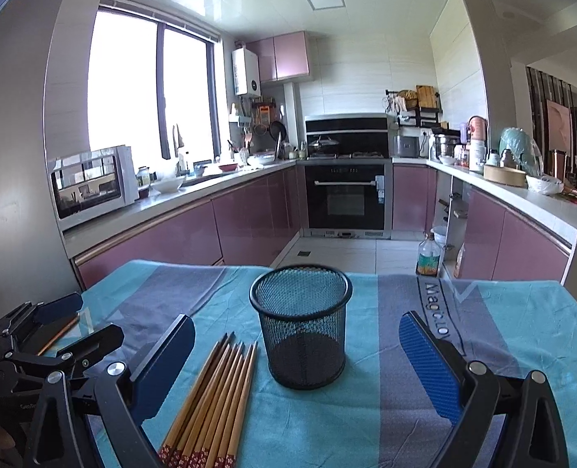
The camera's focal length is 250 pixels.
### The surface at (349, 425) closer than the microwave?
yes

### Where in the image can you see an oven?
(345, 197)

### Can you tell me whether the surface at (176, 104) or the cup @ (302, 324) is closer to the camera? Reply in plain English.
The cup @ (302, 324) is closer to the camera.

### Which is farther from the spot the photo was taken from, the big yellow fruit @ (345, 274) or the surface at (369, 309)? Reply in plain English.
I don't see a big yellow fruit.

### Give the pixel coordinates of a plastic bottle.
(428, 256)

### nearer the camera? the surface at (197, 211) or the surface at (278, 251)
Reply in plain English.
The surface at (197, 211), by the look of it.

